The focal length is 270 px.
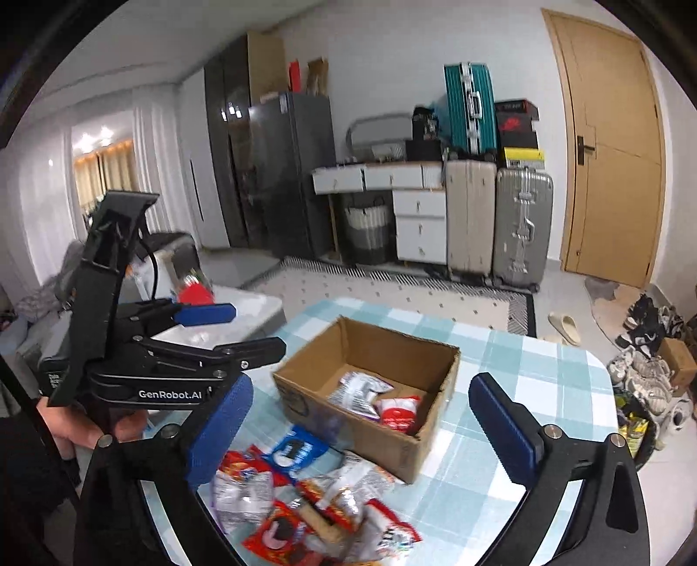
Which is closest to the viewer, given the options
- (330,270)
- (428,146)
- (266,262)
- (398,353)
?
(398,353)

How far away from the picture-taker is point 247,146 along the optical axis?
246.6cm

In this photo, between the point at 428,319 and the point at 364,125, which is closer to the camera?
the point at 428,319

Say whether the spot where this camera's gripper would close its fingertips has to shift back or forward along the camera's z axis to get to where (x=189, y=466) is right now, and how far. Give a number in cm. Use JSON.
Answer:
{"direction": "back", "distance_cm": 7.6}

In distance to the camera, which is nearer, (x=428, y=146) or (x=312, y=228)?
(x=428, y=146)

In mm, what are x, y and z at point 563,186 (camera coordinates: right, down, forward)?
(1712, -965, 1617)

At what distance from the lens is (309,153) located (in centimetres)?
216.2

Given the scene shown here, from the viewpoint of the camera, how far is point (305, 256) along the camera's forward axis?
101.64 inches

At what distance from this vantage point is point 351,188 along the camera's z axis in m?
2.053

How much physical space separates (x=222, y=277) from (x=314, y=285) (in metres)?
1.128

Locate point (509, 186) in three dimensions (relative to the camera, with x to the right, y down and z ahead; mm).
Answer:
(1016, -780, 1507)

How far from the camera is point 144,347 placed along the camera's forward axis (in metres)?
0.123

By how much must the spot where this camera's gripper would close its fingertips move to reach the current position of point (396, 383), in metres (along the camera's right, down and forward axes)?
(0.063, 0.112, 0.332)

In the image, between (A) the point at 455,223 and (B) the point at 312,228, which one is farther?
(B) the point at 312,228

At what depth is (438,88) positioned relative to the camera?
5.639 feet

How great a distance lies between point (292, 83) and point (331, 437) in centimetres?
312.7

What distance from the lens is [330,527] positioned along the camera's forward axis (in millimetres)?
234

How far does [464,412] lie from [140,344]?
436mm

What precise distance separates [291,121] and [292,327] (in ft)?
6.949

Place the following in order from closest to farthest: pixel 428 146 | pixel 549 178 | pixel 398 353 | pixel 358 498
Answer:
pixel 358 498 → pixel 398 353 → pixel 549 178 → pixel 428 146

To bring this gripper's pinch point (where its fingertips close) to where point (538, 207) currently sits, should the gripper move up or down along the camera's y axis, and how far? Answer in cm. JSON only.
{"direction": "up", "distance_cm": 67.8}

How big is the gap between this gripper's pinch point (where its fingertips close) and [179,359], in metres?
0.119

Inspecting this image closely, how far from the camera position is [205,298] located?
908 millimetres

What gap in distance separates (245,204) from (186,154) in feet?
4.655

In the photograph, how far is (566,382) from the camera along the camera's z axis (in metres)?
0.392

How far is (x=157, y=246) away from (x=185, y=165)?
2.301 meters

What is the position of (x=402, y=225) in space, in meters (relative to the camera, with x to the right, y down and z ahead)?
(0.330, -0.602, 2.070)
